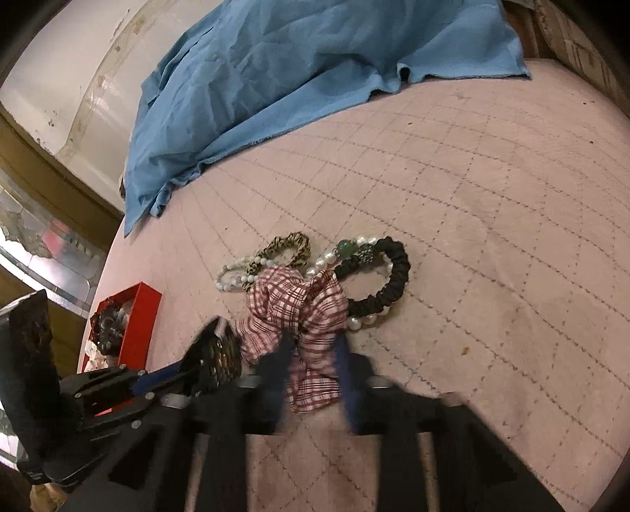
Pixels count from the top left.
Could you check which is nearer to the camera, the spot at x=334, y=336 or the spot at x=288, y=182? The spot at x=334, y=336 is closer to the camera.
Between the spot at x=429, y=155 and the spot at x=288, y=182, how far is it, in cm? The distance is about 14.7 centimetres.
depth of the spot at x=180, y=181
Use cm. Roughly 46.6 centimetres.
Find the depth of the spot at x=503, y=380. Use cm. Roughly 8.2 centimetres.
Find the depth of the spot at x=403, y=130. Use cm. 20.2 centimetres from the camera.
Relative to the camera, is the spot at x=429, y=155 nearer than the spot at x=470, y=274? no
